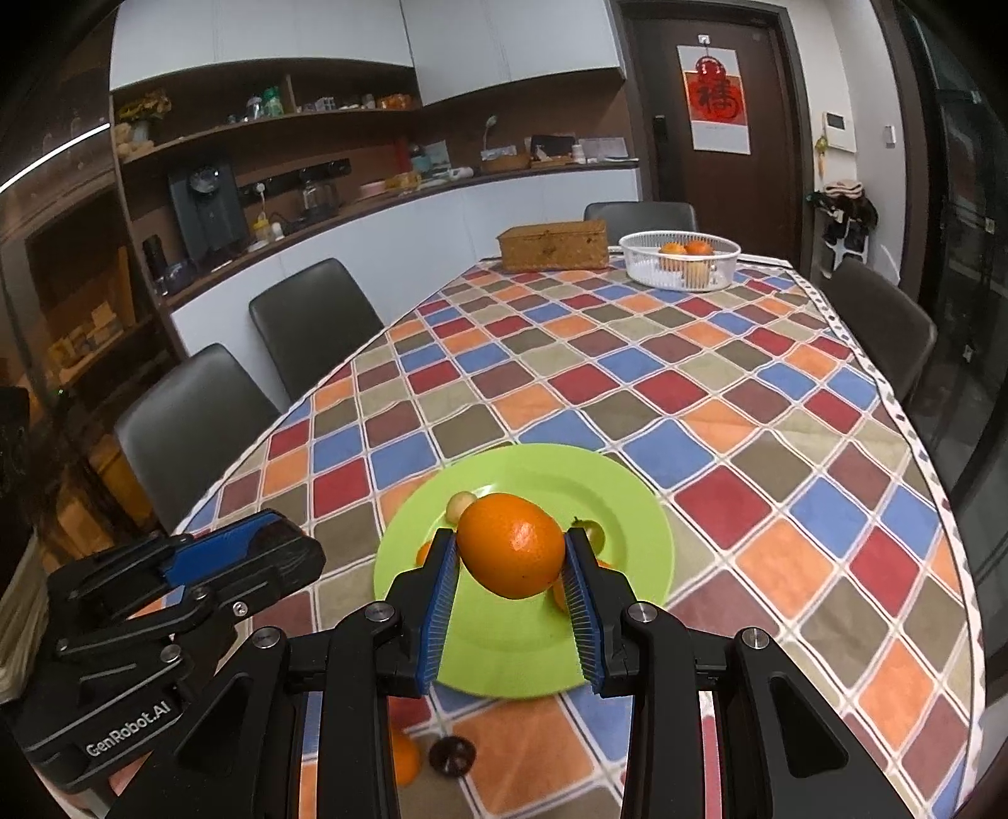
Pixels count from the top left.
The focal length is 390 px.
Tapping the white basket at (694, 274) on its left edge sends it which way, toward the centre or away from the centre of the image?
away from the centre
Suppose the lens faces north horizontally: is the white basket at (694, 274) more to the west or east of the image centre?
east
